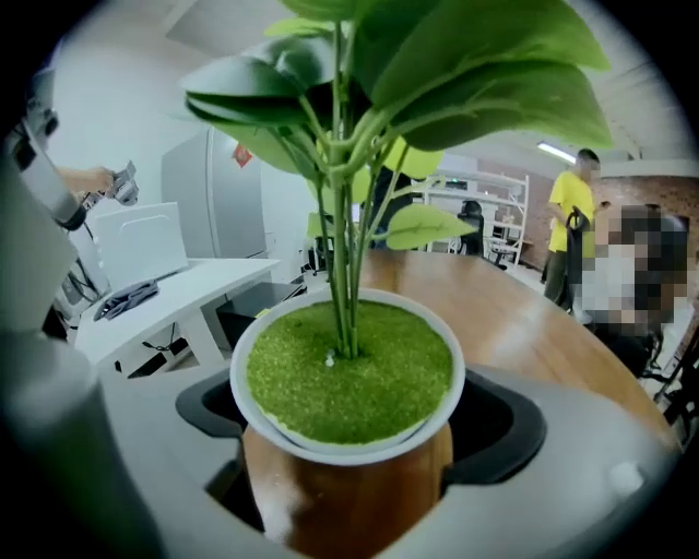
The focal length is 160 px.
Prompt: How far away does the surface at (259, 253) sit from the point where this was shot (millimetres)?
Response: 1147

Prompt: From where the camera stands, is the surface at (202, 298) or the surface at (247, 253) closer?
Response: surface at (202, 298)

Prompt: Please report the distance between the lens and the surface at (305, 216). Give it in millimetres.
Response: 2556

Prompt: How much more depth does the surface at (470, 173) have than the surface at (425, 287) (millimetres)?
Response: 1955

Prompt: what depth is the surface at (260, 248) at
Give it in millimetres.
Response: 1159

